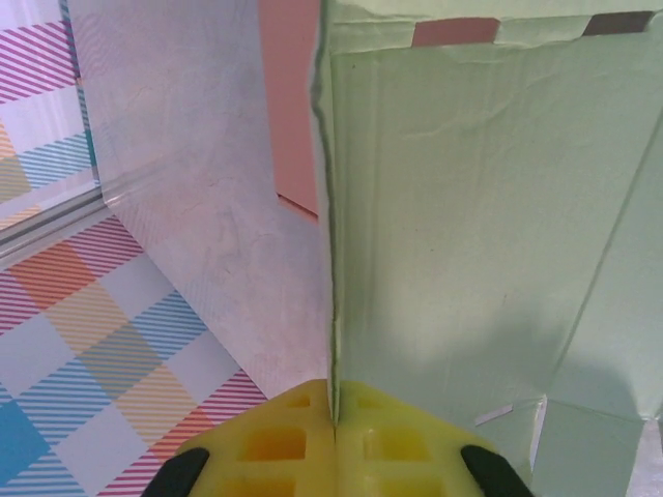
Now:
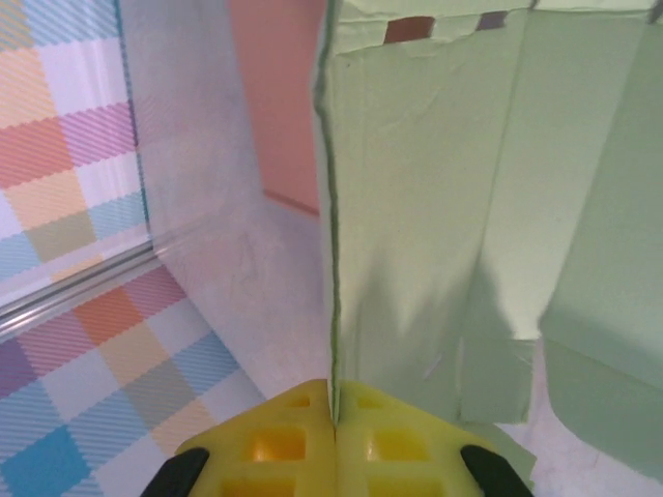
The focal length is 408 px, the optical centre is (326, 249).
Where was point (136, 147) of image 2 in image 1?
[76, 80]
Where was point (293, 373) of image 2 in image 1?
[276, 352]
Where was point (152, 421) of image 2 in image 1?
[115, 390]
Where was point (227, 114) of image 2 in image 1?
[215, 69]
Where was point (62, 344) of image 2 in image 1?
[0, 309]
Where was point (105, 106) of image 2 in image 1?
[30, 26]
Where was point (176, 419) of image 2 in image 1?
[142, 387]
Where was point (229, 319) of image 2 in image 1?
[200, 287]
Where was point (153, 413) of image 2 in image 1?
[116, 382]
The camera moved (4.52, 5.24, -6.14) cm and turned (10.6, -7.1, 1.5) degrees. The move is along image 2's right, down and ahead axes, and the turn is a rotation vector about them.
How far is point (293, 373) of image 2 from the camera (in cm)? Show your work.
Match in image 1: (276, 352)
Lens distortion: small
Without the rotation = (276, 352) rotated by (-10.6, 7.1, -1.5) degrees = (329, 437)
Shift in y = 437 − 373 = 64 px
Pixels from centre = 437 − 249 = 188 px
Depth = (focal length × move down − pixels from centre × move ahead) ÷ shift = (408 × 5.24 − 188 × (-6.14)) ÷ 64 = (2137.92 − (-1154.32)) ÷ 64 = 3292.24 ÷ 64 = 51.4 cm
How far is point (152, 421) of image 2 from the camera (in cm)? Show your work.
Match in image 1: (115, 390)
Lens distortion: small
Without the rotation = (115, 390) rotated by (-10.6, 7.1, -1.5) degrees = (166, 476)
Shift in y = 476 − 421 = 55 px
Pixels from centre = 476 − 249 = 227 px
Depth = (focal length × move down − pixels from centre × move ahead) ÷ shift = (408 × 5.24 − 227 × (-6.14)) ÷ 55 = (2137.92 − (-1393.78)) ÷ 55 = 3531.7 ÷ 55 = 64.2 cm
